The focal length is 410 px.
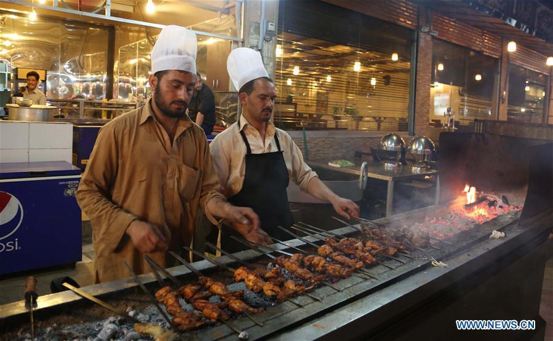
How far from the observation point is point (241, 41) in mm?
8406

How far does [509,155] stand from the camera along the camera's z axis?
16.0 ft

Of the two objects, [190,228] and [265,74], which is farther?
[265,74]

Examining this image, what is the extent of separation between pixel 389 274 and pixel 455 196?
3.08 metres

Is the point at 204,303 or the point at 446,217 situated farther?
the point at 446,217

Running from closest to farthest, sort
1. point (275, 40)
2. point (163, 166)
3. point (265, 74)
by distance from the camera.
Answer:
point (163, 166)
point (265, 74)
point (275, 40)

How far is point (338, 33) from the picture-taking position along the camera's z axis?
9.99 metres

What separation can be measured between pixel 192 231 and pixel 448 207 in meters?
3.09

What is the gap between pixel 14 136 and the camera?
19.0 feet

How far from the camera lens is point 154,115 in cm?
269

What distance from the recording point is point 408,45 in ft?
39.2

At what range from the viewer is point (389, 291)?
2252mm

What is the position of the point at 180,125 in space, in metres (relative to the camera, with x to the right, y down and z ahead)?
(-0.64, -0.30, 2.75)

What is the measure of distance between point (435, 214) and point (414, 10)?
924 centimetres

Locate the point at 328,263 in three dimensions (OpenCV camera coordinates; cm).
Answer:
(32, 58, 256)

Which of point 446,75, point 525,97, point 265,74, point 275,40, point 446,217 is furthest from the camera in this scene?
point 525,97

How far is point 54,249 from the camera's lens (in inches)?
214

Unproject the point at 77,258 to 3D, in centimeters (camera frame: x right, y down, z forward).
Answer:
(-272, 120, 564)

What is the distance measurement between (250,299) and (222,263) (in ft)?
1.49

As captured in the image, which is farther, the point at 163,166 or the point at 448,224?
the point at 448,224

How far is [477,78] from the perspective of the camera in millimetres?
15430

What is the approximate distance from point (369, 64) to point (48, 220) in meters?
8.67

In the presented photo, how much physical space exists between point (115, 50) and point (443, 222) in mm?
13562
